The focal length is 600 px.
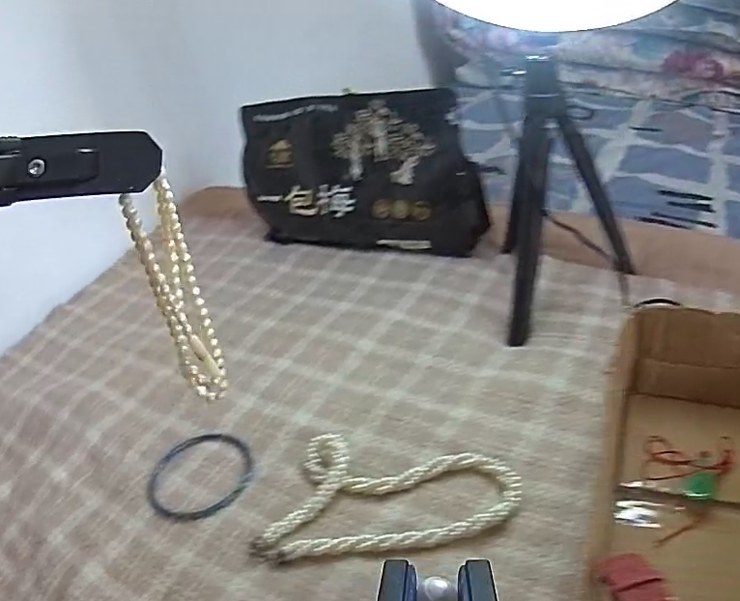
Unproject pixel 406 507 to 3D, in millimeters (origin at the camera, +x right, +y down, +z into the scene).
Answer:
(18, 109, 300)

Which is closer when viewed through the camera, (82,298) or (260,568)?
(260,568)

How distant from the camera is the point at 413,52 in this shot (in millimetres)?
1133

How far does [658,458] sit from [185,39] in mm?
710

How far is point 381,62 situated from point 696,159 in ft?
1.934

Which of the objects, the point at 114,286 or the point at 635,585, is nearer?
the point at 635,585

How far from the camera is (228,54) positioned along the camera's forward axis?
2.484 ft

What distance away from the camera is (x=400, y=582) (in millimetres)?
101

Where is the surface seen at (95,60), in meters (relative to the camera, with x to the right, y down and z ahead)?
(-0.316, -0.288, 0.594)

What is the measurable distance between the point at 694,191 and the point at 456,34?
64.2cm

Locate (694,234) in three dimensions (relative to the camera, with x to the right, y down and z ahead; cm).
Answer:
(29.3, -7.3, 49.0)

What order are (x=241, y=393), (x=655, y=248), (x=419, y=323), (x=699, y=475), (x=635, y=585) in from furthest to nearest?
(x=655, y=248)
(x=419, y=323)
(x=241, y=393)
(x=699, y=475)
(x=635, y=585)

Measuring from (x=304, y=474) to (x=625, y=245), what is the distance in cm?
30.4

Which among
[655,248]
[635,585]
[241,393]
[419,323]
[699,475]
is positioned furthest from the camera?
[655,248]

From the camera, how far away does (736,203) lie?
0.581m

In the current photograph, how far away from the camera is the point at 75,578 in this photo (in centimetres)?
29.4

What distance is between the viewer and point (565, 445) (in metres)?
0.313

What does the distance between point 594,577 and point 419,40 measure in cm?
114.4

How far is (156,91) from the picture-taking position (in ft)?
2.225

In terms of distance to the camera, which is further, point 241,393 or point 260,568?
point 241,393

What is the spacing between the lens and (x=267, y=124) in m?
0.565

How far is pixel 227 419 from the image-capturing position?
38.9 cm

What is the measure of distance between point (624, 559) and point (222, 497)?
0.763 feet
